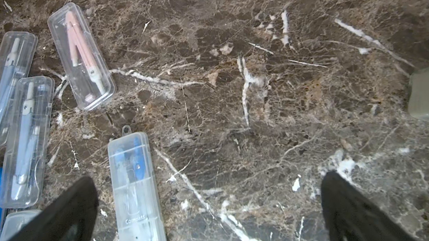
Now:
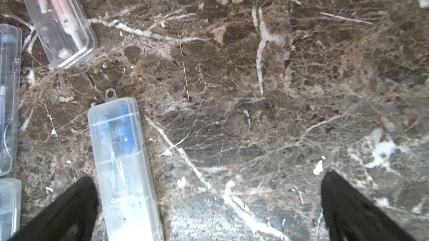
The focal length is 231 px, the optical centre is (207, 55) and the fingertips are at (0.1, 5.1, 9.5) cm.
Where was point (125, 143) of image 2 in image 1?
[138, 170]
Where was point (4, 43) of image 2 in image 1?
[41, 91]
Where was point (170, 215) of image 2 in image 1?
[175, 235]
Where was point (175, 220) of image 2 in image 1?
[179, 240]
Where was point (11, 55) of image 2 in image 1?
[45, 100]
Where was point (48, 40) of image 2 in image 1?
[76, 87]
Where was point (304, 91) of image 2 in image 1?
[280, 121]
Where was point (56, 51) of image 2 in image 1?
[82, 96]
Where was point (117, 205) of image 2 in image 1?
[130, 226]
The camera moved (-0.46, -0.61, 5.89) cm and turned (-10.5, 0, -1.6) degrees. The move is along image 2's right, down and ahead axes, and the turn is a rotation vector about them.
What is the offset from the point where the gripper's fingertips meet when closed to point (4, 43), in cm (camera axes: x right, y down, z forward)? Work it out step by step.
Match in image 1: (41, 91)
Lens distortion: small
With the camera's turn undone = (41, 91) rotated by (10.5, 0, 1.6) degrees = (42, 44)
Parallax in x = 42 - 4 = 38 px
Pixels from centre = 42 - 207 = -165 px
Depth = (focal length * move right - pixels from centre * move ahead) / parallax = (231 * (-0.46) - (-165) * 5.89) / 38 = (-106.26 - (-971.85)) / 38 = 865.59 / 38 = 22.8 cm
Right of the camera = (x - centre x) * depth / focal length = (4 - 207) * 22.8 / 231 = -20.0 cm
Down from the camera = (y - centre y) * depth / focal length = (43 - 55) * 22.8 / 231 = -1.2 cm
Offset = (right, down, depth) - fingertips = (-20.0, -1.2, 22.8) - (0.1, 5.1, 9.5) = (-20.1, -6.3, 13.3) cm
Between the fingers? no
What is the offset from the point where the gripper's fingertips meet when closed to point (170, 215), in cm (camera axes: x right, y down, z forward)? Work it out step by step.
Match in image 1: (175, 235)
Lens distortion: small
With the camera's turn undone = (175, 235) rotated by (10.5, 0, 1.6) degrees = (175, 174)
Parallax in y = 174 - 215 = -41 px
Pixels from centre = 174 - 55 = 119 px
Depth = (focal length * move down - pixels from centre * move ahead) / parallax = (231 * (-0.61) - 119 * 5.89) / (-41) = (-140.91 - 700.91) / (-41) = -841.82 / (-41) = 20.5 cm
Right of the camera ~ -3.3 cm
Down from the camera ~ 13.2 cm
Offset = (right, down, depth) - fingertips = (-3.3, 13.2, 20.5) - (0.1, 5.1, 9.5) = (-3.4, 8.1, 11.0) cm
Between the fingers? no
